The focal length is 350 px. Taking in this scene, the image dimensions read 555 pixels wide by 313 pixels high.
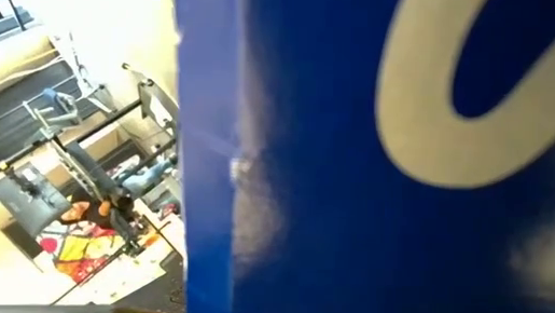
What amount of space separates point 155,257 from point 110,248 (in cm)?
38.1

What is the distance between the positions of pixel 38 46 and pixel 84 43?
55.0 centimetres

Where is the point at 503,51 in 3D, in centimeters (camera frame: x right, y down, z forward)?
(2.8, -1.3, 4.3)

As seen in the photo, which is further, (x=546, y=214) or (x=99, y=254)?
(x=99, y=254)

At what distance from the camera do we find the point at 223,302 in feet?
0.17

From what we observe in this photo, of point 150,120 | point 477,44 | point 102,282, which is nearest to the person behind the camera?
point 477,44

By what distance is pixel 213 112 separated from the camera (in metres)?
0.05

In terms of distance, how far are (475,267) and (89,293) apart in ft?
11.15

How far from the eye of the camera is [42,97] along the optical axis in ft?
11.74

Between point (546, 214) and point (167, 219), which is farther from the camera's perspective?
point (167, 219)

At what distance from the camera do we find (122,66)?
10.690ft

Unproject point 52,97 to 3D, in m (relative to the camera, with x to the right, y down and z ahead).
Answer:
(-2.302, -0.598, 3.614)

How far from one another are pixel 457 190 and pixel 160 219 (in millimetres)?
3044

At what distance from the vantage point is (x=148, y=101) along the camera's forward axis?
3213mm

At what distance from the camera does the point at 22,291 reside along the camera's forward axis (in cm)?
289.3

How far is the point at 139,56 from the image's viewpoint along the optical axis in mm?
2893

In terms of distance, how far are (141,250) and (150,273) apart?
0.669ft

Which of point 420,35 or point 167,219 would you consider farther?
point 167,219

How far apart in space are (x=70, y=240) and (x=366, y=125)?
3388 millimetres

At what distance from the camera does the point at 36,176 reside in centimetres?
274.1

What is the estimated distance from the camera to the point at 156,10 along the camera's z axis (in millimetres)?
2295

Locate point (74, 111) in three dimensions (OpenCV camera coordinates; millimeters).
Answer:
(-2057, -451, 3585)

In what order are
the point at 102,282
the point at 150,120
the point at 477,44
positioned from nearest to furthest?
the point at 477,44 < the point at 102,282 < the point at 150,120
